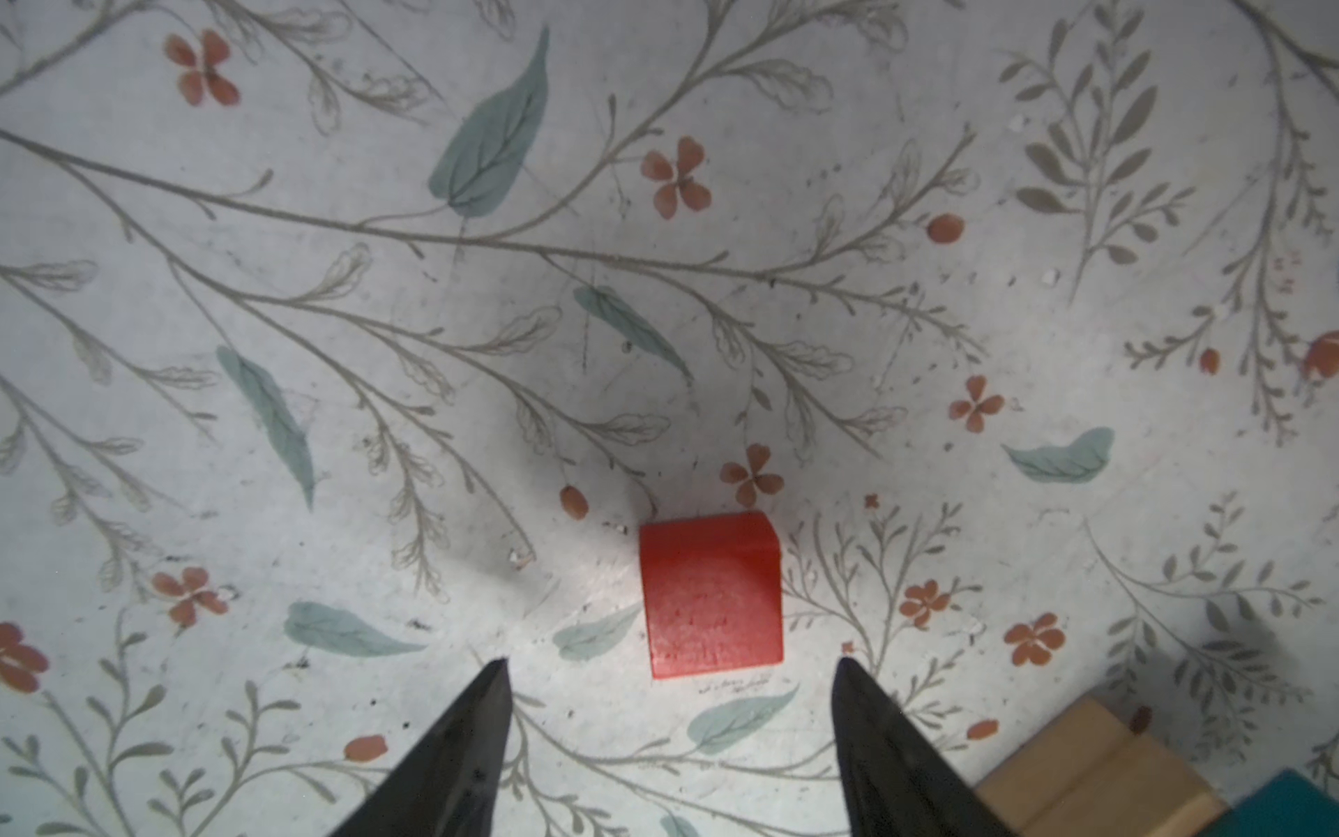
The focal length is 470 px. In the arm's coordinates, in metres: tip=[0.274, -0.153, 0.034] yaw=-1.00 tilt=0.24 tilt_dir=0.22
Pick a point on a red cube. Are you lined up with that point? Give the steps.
Red cube: pixel (711, 595)
Where the gripper would land: (662, 654)
Gap right in the picture ≈ 0.011 m
Gap up in the picture ≈ 0.013 m
Picture right, in the arm's axes = (cos(yaw), sin(yaw)) = (cos(-1.00), sin(-1.00)) = (0.540, -0.841)
Picture up, in the arm's axes = (-sin(yaw), cos(yaw)) = (0.841, 0.540)
Move = gap right * picture right + gap up * picture up = 0.011 * (0.540, -0.841) + 0.013 * (0.841, 0.540) = (0.017, -0.002) m
Target = tip + move = (0.274, -0.153) + (0.017, -0.002) = (0.291, -0.155) m
Distance to move = sqrt(0.017^2 + (-0.002)^2) = 0.017 m
Lined up (within 0.02 m)? 0.017 < 0.02, so yes
